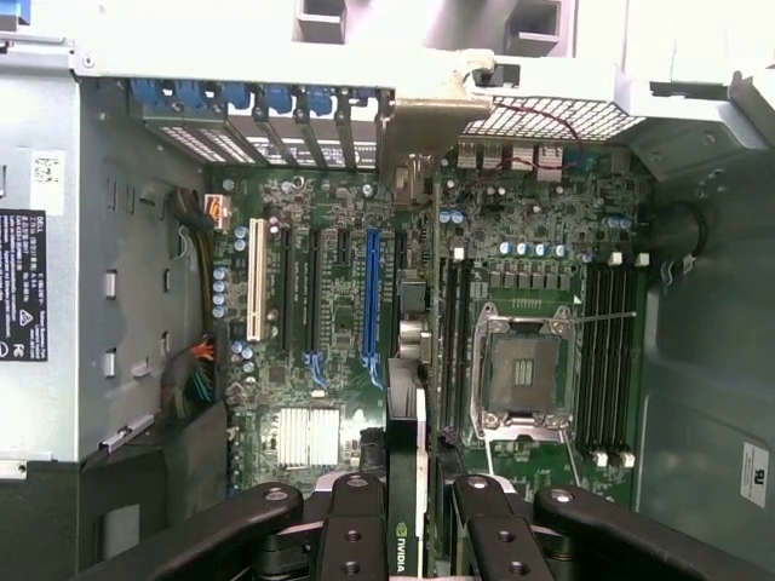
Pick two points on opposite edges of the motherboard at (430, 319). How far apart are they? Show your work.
Physical size: about 31.5 cm
Endpoints: (213, 312), (640, 327)
Size in the image = sqrt((640 - 213)^2 + (327 - 312)^2) = 427 px
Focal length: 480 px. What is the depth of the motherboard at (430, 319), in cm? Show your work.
Distance = focal length * physical size / size in the image = 480 * 31.5 / 427 = 35.4 cm
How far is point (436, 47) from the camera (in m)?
0.36
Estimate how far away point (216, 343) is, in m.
0.33
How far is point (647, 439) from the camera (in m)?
0.35
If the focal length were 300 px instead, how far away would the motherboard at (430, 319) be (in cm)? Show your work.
Distance = focal length * physical size / size in the image = 300 * 31.5 / 427 = 22.1 cm
